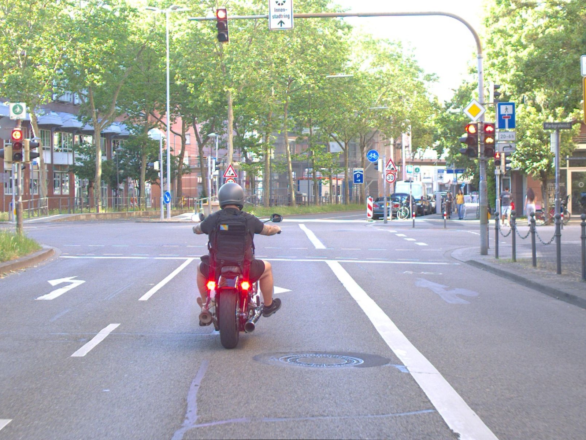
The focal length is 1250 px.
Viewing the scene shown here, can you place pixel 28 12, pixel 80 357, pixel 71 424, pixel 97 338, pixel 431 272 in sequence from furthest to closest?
pixel 28 12
pixel 431 272
pixel 97 338
pixel 80 357
pixel 71 424

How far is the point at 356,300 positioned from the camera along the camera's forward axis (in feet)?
57.7

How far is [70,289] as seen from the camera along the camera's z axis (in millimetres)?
19052

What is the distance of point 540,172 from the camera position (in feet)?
212

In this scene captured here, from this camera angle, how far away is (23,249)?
2525cm

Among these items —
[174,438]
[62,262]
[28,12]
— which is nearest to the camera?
[174,438]

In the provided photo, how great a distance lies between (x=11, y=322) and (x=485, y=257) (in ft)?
53.5

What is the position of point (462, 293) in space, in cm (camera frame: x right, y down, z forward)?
(258, 110, 1917)

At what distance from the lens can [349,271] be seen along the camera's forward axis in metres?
23.6

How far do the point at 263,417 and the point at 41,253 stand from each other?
18565mm

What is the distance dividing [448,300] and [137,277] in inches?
249

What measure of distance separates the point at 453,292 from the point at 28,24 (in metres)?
56.0

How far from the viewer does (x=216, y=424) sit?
27.5ft

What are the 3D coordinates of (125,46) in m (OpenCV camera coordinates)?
(-9.91, -10.19, 74.17)

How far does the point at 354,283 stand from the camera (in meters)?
20.8

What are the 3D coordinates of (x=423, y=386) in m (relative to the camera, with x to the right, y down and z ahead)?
(1.03, 1.31, 9.97)

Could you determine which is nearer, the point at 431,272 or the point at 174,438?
the point at 174,438

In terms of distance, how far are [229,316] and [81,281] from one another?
951cm

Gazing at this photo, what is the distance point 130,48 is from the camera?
7410 centimetres

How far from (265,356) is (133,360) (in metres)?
1.22

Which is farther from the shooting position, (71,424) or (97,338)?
(97,338)

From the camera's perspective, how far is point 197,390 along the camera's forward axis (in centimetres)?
979

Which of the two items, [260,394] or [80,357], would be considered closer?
[260,394]
